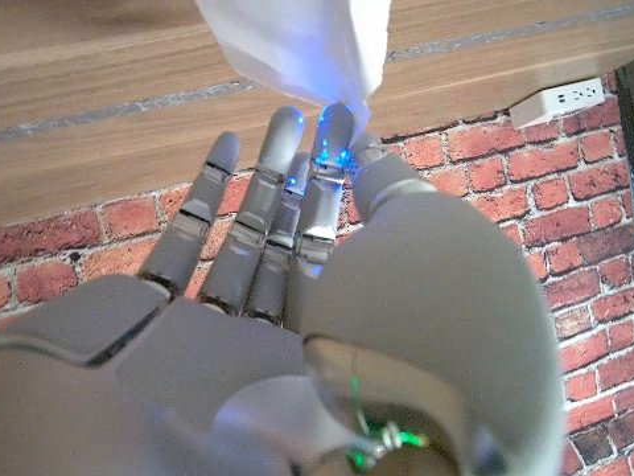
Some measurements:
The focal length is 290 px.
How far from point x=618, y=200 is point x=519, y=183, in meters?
I get 0.265 m.

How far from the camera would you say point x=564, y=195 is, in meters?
Close to 0.721 m.

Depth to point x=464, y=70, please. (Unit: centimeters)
Approximately 41.6 cm.

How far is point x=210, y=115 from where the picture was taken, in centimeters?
31.4 cm from the camera.

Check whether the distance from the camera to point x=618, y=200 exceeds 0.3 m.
yes

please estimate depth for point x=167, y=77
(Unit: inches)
That's 9.2 in.

